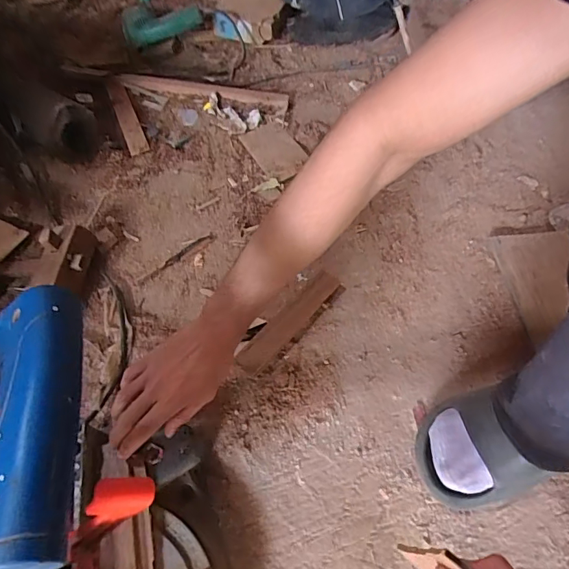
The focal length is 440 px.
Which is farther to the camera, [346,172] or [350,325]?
[350,325]

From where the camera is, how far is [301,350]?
59.9cm

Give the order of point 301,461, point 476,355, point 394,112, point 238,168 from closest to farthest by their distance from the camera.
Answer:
point 394,112, point 301,461, point 476,355, point 238,168

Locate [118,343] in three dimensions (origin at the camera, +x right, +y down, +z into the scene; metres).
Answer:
(-0.227, 0.080, 0.605)

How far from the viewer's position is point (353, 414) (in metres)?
0.551

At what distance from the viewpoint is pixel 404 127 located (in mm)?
304

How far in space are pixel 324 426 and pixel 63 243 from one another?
44.5 centimetres

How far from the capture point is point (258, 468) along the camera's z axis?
0.519 meters

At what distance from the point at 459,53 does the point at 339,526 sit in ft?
1.516

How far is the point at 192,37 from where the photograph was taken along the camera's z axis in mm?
984

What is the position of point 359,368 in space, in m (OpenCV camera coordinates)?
(0.099, 0.110, 0.585)

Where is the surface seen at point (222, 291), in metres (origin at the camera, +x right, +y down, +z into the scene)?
(-0.064, 0.007, 0.458)

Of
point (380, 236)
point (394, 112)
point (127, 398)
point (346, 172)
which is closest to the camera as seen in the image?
point (394, 112)

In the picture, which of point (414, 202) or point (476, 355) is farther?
point (414, 202)

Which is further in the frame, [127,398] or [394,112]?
[127,398]

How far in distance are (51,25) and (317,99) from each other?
2.269ft

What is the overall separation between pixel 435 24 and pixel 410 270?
0.500 meters

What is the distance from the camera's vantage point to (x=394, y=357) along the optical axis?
0.592m

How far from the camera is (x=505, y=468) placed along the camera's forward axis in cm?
46.5

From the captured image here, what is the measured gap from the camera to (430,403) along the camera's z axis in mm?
556

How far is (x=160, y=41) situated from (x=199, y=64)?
0.336 ft

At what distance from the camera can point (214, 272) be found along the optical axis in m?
0.678

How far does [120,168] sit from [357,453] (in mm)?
628
